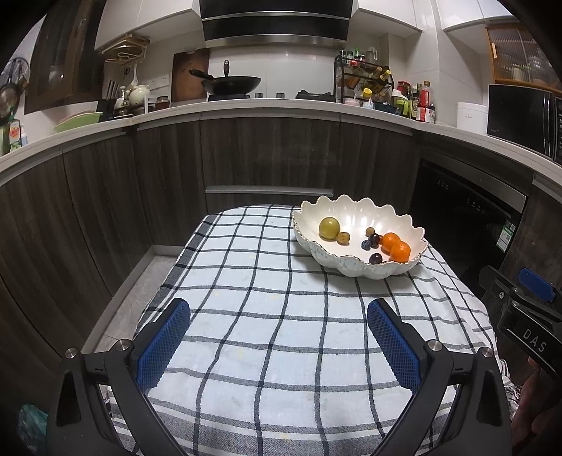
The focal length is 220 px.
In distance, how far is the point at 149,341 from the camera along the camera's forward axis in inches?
2.61

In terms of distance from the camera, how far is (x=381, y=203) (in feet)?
3.13

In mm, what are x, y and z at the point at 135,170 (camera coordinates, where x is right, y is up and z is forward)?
(-708, 342, 856)

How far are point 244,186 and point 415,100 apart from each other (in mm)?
1002

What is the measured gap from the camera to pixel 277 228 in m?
0.51

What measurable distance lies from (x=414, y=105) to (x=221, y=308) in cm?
122.9

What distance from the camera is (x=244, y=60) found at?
100.9cm

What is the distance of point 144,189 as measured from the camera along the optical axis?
92.4cm

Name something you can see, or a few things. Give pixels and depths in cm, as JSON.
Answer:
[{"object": "white scalloped bowl", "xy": [355, 270], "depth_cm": 31.9}, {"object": "yellow-green fruit", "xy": [329, 228], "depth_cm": 44.7}, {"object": "checked tablecloth", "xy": [267, 316], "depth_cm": 29.3}, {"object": "curved white counter", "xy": [274, 109], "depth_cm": 75.0}, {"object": "wok", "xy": [232, 84], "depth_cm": 84.5}]

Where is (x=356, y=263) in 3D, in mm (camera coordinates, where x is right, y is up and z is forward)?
(115, -36, 305)

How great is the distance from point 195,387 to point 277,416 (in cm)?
9.6

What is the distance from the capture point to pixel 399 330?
0.246ft

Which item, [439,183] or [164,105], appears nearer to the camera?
[439,183]

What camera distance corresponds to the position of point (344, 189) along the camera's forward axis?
0.93m

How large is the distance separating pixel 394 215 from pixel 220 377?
0.49 m

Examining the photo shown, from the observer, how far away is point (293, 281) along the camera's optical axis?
0.36 m

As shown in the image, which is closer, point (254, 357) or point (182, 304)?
point (182, 304)

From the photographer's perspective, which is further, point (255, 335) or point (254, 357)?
point (255, 335)
